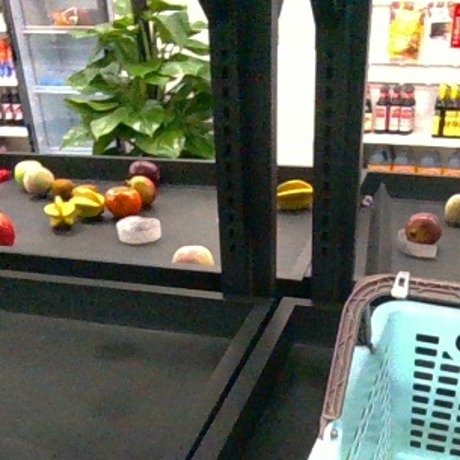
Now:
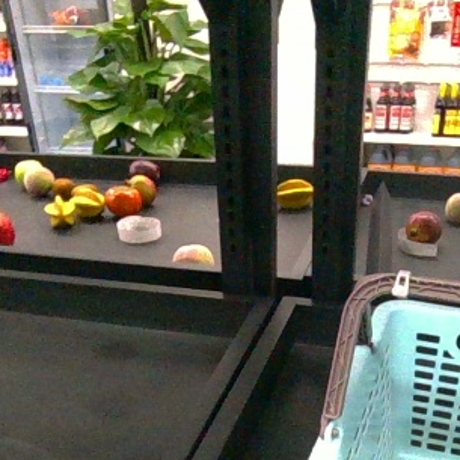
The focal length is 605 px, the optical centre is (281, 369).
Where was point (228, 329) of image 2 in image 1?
[227, 330]
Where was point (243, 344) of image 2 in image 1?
[243, 345]
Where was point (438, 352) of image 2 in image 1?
[437, 353]
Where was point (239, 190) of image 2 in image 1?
[238, 191]
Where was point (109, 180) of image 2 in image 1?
[108, 180]
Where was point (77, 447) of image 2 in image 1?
[77, 447]
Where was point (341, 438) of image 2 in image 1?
[340, 438]
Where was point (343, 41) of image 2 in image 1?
[342, 42]
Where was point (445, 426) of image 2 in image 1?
[444, 426]
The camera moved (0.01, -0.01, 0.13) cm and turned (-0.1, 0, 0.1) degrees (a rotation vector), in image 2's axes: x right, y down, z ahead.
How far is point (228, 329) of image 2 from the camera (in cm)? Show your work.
In image 1: (227, 330)
Lens distortion: small
Without the rotation = (227, 330) rotated by (0.1, 0, -0.1) degrees = (227, 329)
Shift in x = 227 - 228 = -1 px, too small to triangulate
Depth by eye ≈ 99.0 cm
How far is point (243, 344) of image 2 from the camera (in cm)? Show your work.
In image 1: (243, 345)
Lens distortion: small
Without the rotation = (243, 345) rotated by (0.1, 0, -0.1) degrees = (243, 344)
Shift in x = 243 - 243 = 0 px, too small to triangulate
Depth by eye ≈ 86.9 cm
